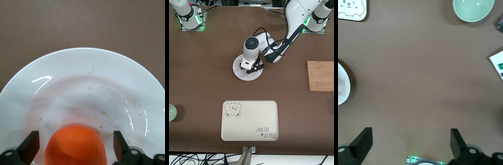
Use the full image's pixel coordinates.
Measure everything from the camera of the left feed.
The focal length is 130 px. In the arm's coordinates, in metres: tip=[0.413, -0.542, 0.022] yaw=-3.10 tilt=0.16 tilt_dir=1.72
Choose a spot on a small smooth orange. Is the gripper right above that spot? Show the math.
Small smooth orange: at (75, 144)
Where the gripper would land: (76, 134)
Error right in the image ≈ 0.000 m
Error up in the image ≈ 0.004 m
Image right, in the arm's axes = (cos(yaw), sin(yaw)) = (cos(-3.10), sin(-3.10)) = (-0.999, -0.042)
Image up, in the arm's axes = (-sin(yaw), cos(yaw)) = (0.042, -0.999)
Move = error right × image right + error up × image up = 0.000 × (-0.999, -0.042) + 0.004 × (0.042, -0.999) = (0.000, -0.004) m
New position = tip + move = (0.413, -0.542) + (0.000, -0.004) = (0.413, -0.546) m
Distance to move = √(0.000² + (-0.004)²) = 0.004 m
Lined up (within 0.02 m)? 0.004 < 0.02, so yes
